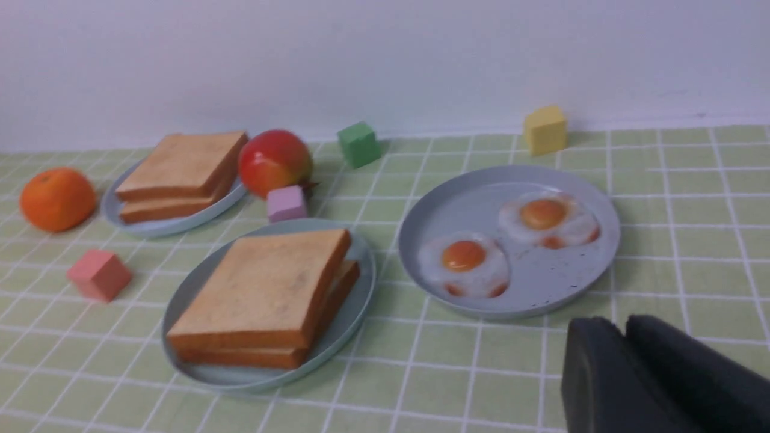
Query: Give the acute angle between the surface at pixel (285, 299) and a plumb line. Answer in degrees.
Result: 83
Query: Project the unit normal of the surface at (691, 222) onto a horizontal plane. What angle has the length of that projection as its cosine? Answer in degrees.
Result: 90
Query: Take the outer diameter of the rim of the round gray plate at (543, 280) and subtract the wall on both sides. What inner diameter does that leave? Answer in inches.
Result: 7
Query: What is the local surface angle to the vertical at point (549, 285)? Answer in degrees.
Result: 89
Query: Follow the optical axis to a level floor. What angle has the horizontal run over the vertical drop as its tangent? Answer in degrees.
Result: 52
